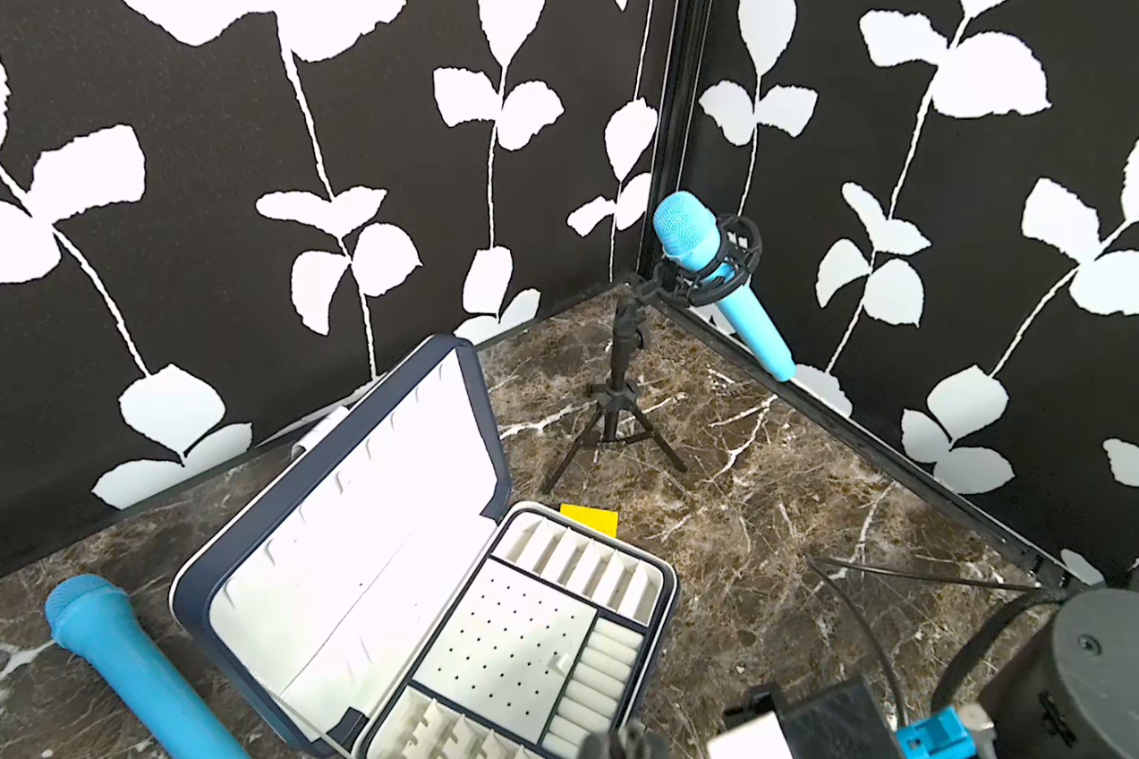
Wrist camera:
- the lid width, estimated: 23.5 centimetres.
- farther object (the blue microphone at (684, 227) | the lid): The blue microphone.
